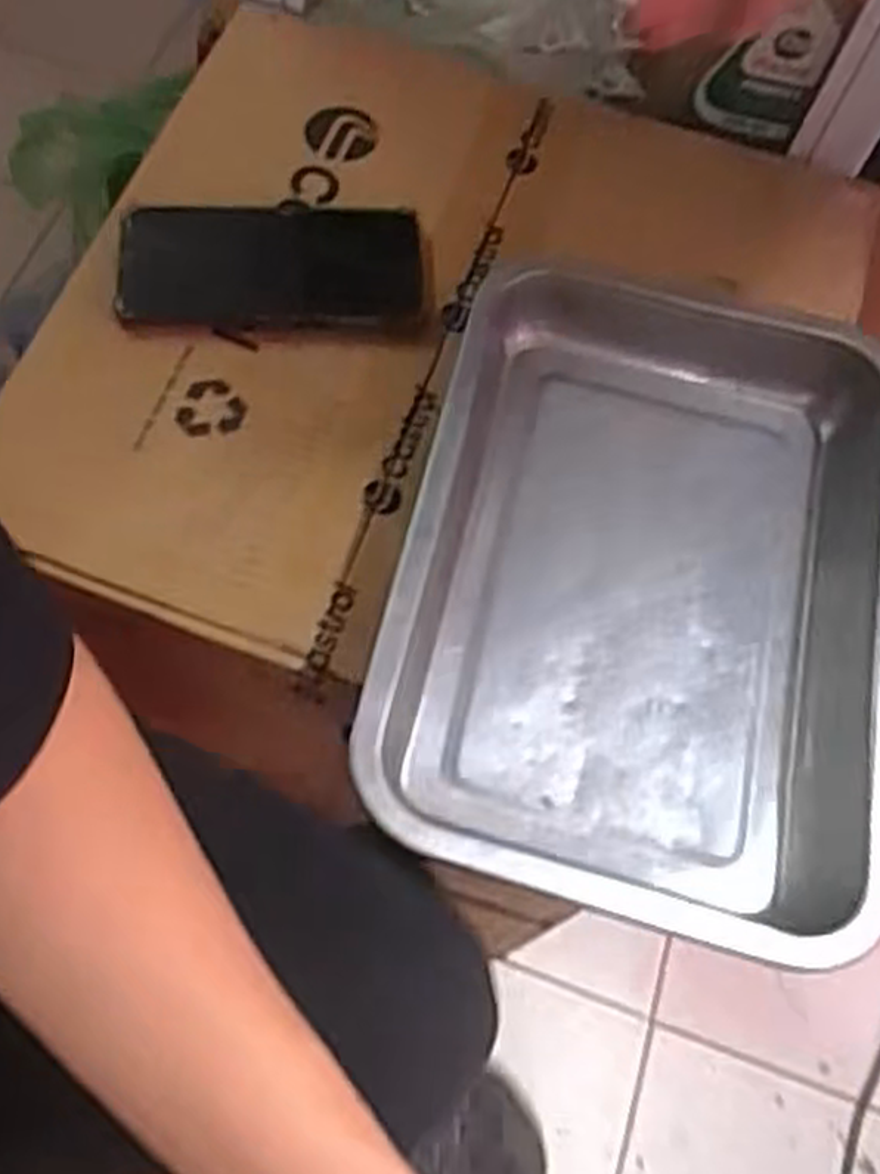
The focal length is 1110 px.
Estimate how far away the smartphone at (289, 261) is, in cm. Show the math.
Opposite edges: (116, 271), (427, 267)
Actual size across the view ≈ 16.5 cm
Size in the image = √((427 - 116)² + (271 - 267)²) = 311 px
Depth = focal length × actual size / size in the image = 1110 × 16.5 / 311 = 58.9 cm
